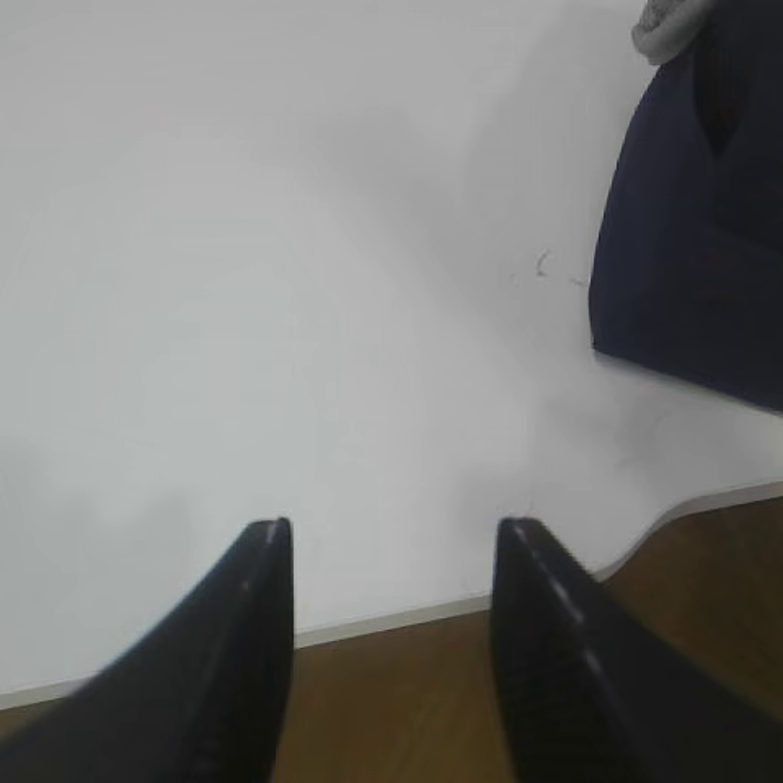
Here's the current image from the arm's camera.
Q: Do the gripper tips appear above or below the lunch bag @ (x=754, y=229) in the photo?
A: In the photo, the gripper tips are below the lunch bag @ (x=754, y=229).
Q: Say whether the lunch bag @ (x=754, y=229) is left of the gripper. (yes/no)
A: No.
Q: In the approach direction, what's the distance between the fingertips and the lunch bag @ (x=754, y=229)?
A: The lunch bag @ (x=754, y=229) is 212 millimetres ahead.
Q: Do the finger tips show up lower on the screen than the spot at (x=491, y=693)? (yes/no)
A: No.
